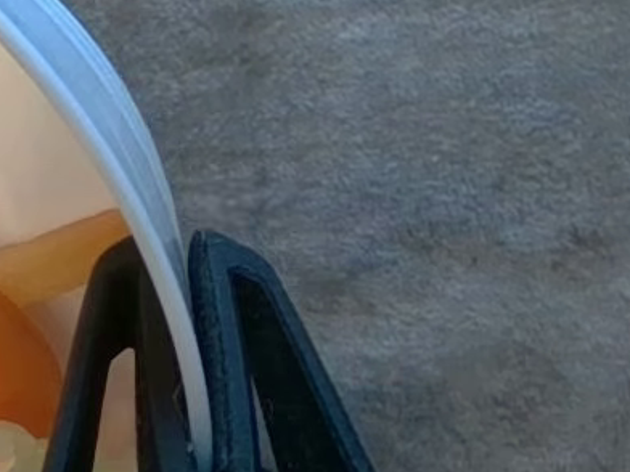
The point at (x=576, y=162) is how far from the camera (centimeters)? -> 75.6
Is distance camera to the point at (x=597, y=418) smaller than 190 centimetres? -> Yes.
How far does the point at (x=462, y=445) lie from the point of view of this shot (centimeters)? -> 79.1
How far does the point at (x=187, y=50) lie from the point of view of this shot (centimeters)? -> 71.4
